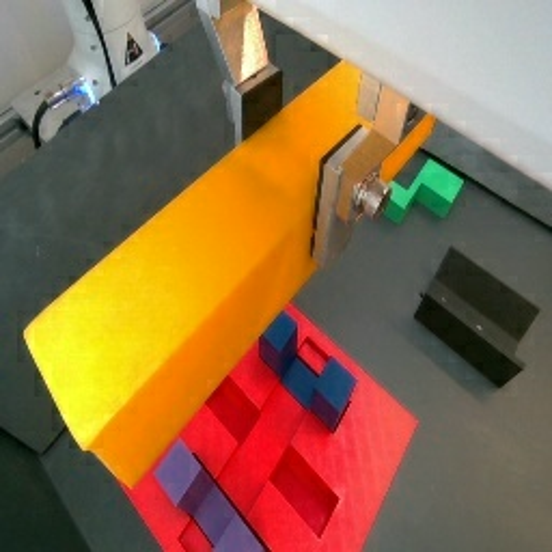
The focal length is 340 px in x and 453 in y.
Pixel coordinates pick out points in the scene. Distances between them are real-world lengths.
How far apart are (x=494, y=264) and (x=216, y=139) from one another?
433mm

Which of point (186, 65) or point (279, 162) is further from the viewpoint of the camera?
point (186, 65)

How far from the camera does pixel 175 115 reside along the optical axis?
468 millimetres

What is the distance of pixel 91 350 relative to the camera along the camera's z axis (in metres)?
0.104

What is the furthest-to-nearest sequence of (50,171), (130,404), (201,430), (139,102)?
(139,102)
(50,171)
(201,430)
(130,404)

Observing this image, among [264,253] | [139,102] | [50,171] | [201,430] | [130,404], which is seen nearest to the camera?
[130,404]

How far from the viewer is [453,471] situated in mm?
379

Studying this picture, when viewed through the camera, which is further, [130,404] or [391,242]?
[391,242]

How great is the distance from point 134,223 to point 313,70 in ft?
1.193

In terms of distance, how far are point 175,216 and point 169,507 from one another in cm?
27.5

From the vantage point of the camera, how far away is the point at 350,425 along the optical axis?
351 mm

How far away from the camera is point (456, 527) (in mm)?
357

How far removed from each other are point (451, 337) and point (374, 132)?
373mm

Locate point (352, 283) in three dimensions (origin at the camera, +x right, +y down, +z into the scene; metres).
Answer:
(0.119, 0.006, 0.485)

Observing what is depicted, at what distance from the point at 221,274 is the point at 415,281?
1.409ft

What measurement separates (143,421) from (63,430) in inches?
15.08

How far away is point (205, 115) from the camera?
0.493 m

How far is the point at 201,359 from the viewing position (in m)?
0.120

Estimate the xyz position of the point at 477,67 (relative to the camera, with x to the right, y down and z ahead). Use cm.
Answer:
(3.4, -2.6, 5.4)

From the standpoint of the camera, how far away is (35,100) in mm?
678

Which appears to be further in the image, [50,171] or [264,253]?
[50,171]

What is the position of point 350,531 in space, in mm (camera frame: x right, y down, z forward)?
(75, 177, 312)

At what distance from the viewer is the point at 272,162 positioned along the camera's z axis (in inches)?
5.65
